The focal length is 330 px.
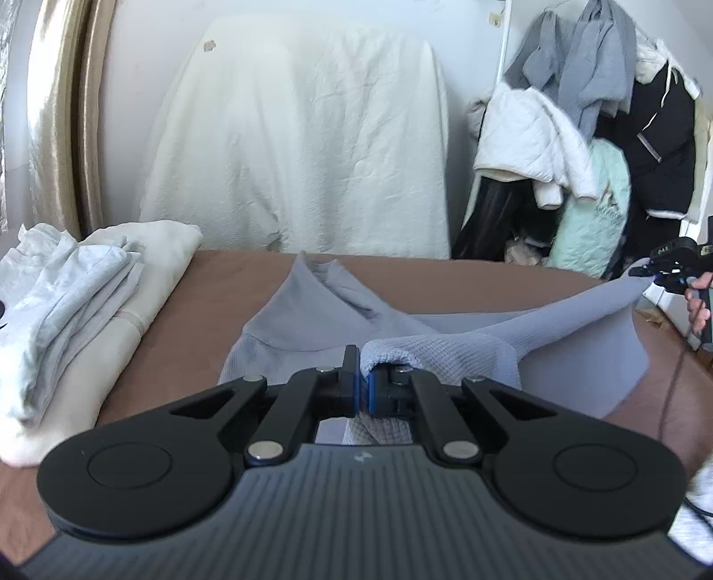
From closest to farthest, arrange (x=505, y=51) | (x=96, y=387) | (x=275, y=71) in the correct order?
(x=96, y=387)
(x=275, y=71)
(x=505, y=51)

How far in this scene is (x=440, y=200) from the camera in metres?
0.917

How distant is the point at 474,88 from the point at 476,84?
18 mm

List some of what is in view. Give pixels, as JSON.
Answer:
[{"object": "grey garment", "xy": [312, 308]}]

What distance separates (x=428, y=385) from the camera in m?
0.095

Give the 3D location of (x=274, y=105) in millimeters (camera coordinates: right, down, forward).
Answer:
(-214, -432, 693)

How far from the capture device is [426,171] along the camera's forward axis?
882mm

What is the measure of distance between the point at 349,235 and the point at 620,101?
3.915 feet

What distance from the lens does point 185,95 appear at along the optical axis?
0.659 m

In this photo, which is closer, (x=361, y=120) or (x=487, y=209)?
(x=361, y=120)

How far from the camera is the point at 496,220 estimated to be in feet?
3.443

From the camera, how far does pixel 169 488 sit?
0.144 feet

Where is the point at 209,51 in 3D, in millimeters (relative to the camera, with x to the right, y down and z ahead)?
(-404, -612, 638)

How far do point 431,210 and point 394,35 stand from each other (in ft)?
1.761

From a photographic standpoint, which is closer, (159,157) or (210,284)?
(210,284)

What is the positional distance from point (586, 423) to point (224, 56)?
3.098 ft

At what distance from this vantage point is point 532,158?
84.4 centimetres

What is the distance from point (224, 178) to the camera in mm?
742
